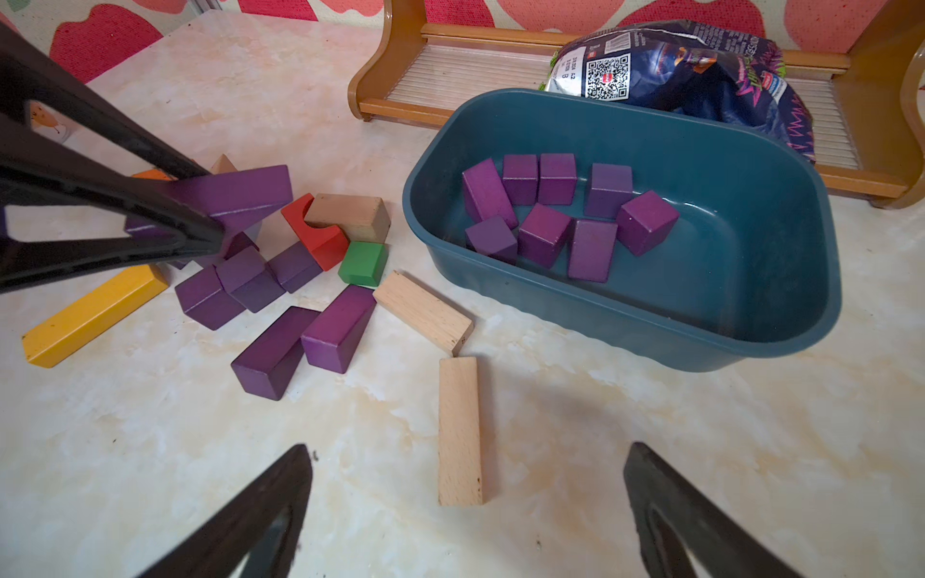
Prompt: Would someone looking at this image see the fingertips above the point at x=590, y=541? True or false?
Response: True.

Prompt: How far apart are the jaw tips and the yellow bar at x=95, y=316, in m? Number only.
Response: 0.327

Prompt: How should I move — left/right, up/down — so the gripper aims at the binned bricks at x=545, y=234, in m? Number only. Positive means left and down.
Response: -0.056, -0.010

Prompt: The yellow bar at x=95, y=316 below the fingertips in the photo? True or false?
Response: False.

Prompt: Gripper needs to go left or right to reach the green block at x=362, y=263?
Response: left

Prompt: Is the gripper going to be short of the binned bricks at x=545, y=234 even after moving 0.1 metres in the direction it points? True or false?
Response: True.

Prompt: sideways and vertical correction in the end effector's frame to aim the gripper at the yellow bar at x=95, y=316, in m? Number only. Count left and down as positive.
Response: 0.288, 0.049

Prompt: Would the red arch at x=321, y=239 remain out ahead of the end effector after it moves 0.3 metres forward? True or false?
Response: False.

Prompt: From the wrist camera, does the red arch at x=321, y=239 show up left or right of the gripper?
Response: left

